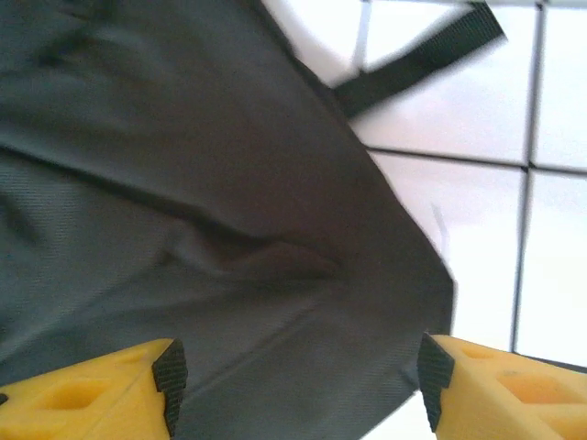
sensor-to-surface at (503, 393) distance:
6 centimeters.
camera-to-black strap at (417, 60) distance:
21 centimeters.
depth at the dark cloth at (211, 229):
19 centimeters.
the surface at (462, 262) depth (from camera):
19 centimeters.
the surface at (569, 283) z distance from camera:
18 centimeters.
